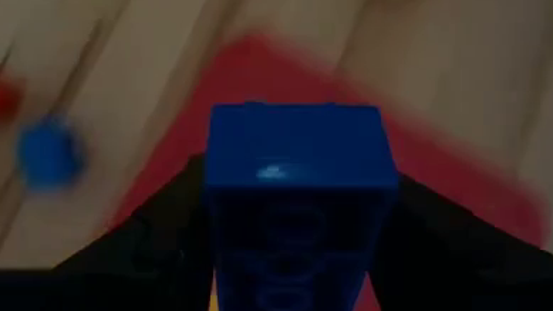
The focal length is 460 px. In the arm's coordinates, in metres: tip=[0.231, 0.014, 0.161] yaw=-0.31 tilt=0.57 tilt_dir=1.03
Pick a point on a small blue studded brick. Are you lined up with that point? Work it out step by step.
Small blue studded brick: pixel (297, 202)
Spot straight below the gripper: (290, 180)
Offset right in the image: about -0.005 m
Offset up in the image: about -0.005 m
Image right, in the arm's axes = (cos(yaw), sin(yaw)) = (cos(-0.31), sin(-0.31)) = (0.952, -0.305)
Image up, in the arm's axes = (-sin(yaw), cos(yaw)) = (0.305, 0.952)
Move = offset right * image right + offset up * image up = -0.005 * (0.952, -0.305) + (-0.005) * (0.305, 0.952) = (-0.006, -0.003) m
Goal = tip + move = (0.231, 0.014) + (-0.006, -0.003) = (0.225, 0.011) m
Length of the move = sqrt((-0.006)^2 + (-0.003)^2) = 0.007 m
Lined up (within 0.02 m)? 0.007 < 0.02, so yes
